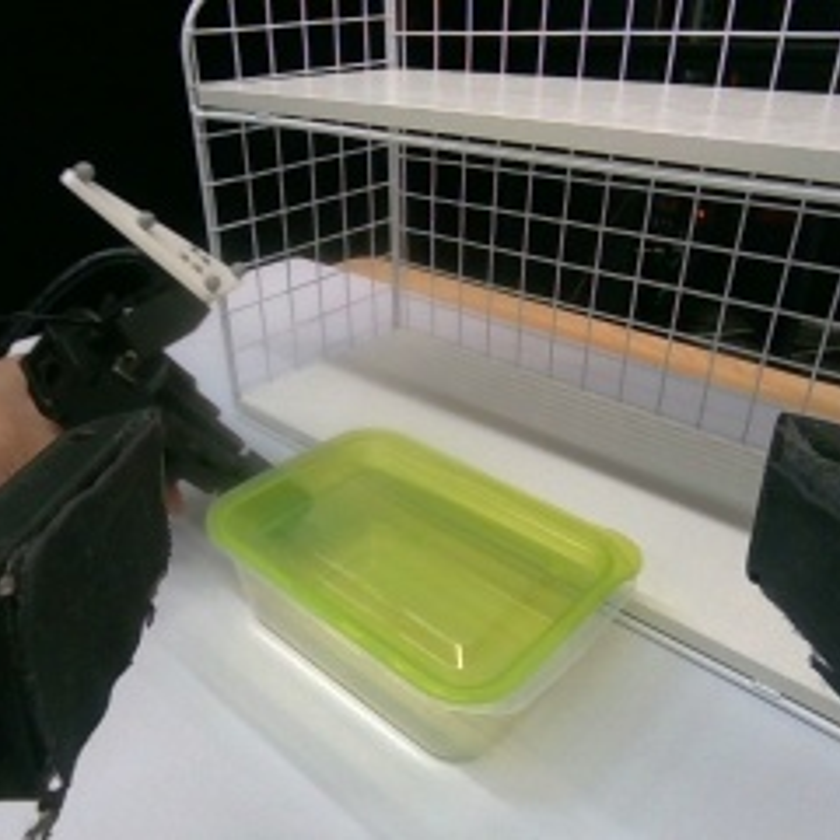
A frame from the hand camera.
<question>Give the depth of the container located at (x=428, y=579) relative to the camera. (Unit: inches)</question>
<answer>12.6 inches</answer>
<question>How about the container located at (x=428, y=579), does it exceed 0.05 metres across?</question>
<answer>yes</answer>
